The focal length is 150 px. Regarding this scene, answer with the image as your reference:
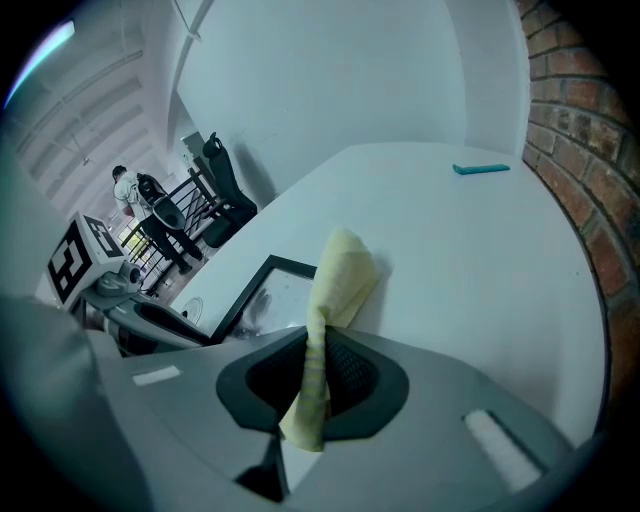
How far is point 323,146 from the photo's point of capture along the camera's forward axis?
749 mm

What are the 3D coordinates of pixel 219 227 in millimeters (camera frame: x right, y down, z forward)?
(-889, -223, 1206)

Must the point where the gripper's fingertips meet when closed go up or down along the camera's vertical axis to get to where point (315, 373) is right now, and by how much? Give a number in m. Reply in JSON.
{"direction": "down", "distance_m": 0.031}

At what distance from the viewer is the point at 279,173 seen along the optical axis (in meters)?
1.144

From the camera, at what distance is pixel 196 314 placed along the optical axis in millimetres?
181

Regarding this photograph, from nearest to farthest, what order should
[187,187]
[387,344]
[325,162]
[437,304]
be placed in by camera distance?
[387,344] < [437,304] < [325,162] < [187,187]

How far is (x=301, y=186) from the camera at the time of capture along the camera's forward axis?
35.3cm

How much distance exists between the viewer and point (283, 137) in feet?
2.805

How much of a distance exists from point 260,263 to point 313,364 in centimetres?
15.5

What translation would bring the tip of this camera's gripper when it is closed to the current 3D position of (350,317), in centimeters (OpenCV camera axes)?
(3.5, 0.4, 1.7)

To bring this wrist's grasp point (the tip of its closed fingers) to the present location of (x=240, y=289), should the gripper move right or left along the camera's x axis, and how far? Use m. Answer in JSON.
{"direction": "left", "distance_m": 0.098}

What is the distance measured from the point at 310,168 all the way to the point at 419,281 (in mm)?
1011

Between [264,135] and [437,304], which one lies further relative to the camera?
[264,135]

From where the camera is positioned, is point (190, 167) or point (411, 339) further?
point (190, 167)

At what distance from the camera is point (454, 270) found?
11.3cm

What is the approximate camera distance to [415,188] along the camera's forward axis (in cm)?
21.0

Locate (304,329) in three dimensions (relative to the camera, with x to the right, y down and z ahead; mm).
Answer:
(-10, 54, 98)

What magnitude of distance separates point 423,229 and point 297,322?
17.0 cm

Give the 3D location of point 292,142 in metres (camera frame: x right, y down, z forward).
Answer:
(-0.168, -0.717, 0.849)

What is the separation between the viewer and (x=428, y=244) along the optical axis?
0.462ft

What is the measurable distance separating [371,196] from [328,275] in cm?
17.5

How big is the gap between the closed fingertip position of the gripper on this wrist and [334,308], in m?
0.022

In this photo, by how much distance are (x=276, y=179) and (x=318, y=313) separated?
1.370 m

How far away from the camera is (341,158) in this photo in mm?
421

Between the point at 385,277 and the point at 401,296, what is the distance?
2.4 centimetres

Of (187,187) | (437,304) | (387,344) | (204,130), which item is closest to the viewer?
(387,344)
